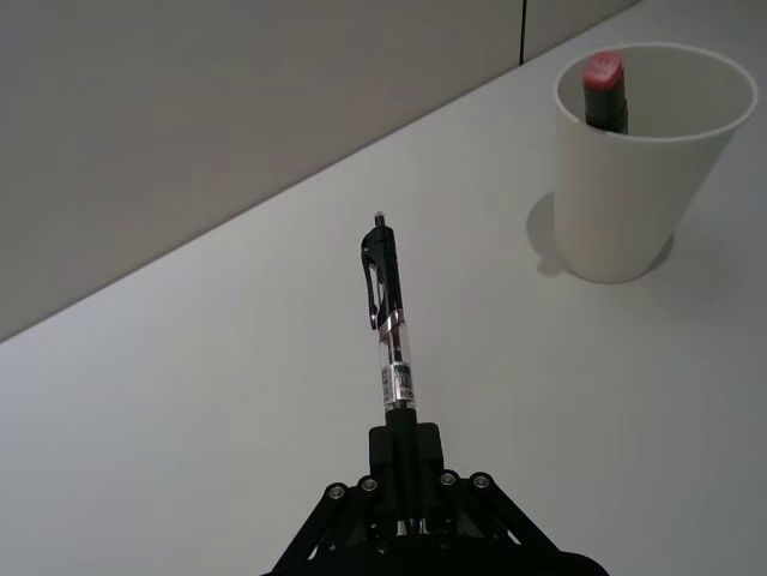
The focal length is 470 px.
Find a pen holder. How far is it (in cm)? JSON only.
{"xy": [635, 179], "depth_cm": 21.8}
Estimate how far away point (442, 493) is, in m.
0.145
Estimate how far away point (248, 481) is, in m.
0.240
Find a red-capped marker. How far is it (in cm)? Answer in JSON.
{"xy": [604, 93], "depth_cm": 18.8}
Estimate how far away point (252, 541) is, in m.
0.223
